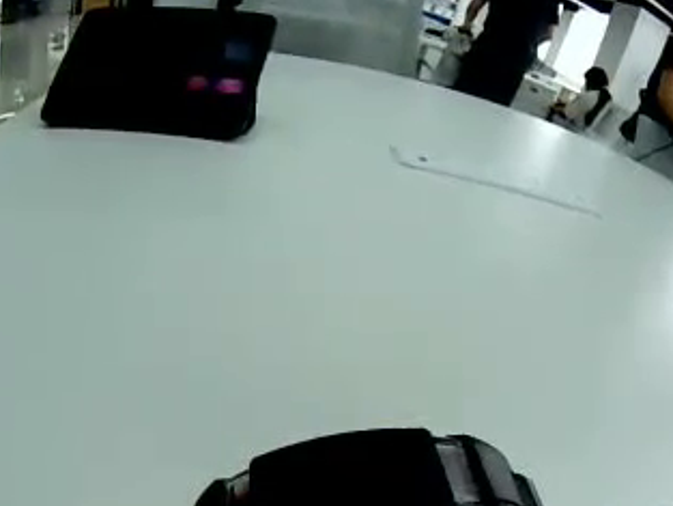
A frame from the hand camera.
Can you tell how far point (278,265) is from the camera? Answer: It's 0.280 m away.
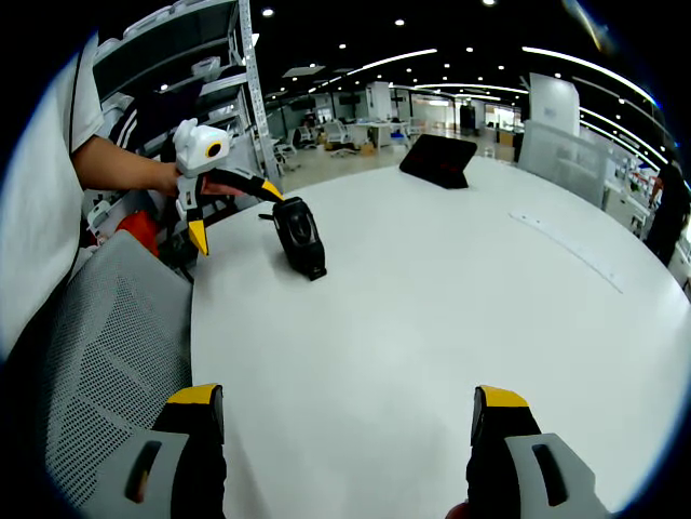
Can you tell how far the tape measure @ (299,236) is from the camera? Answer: It's 0.266 m away.
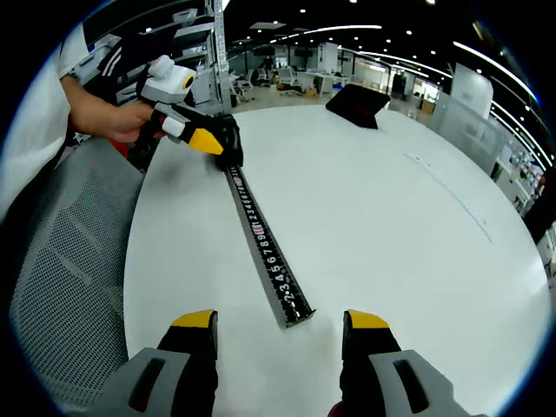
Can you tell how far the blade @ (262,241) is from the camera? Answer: It's 0.183 m away.
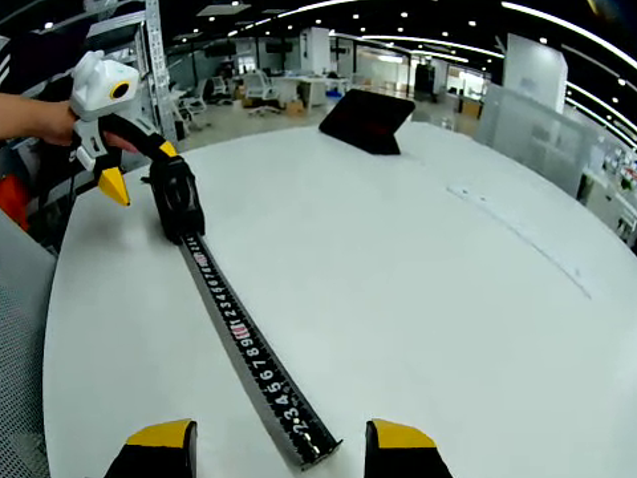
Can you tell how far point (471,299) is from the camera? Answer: It's 0.232 m away.
